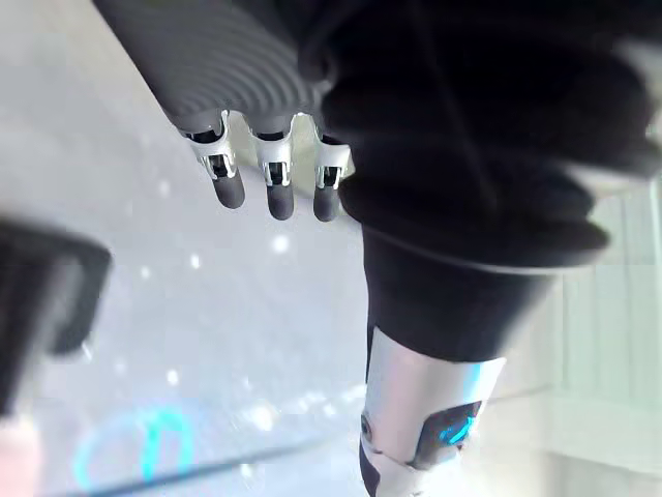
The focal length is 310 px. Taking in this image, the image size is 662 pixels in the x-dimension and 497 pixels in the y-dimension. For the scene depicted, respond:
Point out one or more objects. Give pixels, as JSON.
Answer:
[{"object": "blurred dark grey block", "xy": [41, 300]}, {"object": "glossy grey wall panel", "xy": [239, 343]}]

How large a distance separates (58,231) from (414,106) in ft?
0.546

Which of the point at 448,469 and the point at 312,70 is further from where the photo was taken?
the point at 448,469

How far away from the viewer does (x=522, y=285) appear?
6.3cm

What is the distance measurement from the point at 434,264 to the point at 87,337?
168 millimetres

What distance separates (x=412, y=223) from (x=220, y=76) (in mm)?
63

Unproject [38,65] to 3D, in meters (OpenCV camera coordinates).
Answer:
(-0.135, -0.085, 0.137)

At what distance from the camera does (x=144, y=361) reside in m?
0.165

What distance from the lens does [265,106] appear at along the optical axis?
88 mm

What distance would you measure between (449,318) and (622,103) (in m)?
0.048

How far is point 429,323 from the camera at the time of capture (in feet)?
0.237

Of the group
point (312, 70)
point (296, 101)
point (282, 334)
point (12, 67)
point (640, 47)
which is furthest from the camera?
point (282, 334)

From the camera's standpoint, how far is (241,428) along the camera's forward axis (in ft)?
0.654

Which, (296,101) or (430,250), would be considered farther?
(296,101)

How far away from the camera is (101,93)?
6.09 inches

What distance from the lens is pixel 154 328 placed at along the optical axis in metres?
0.169

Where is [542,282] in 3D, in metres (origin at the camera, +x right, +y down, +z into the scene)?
(0.043, 0.005, 0.065)

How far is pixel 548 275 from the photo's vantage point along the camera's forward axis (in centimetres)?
6.5
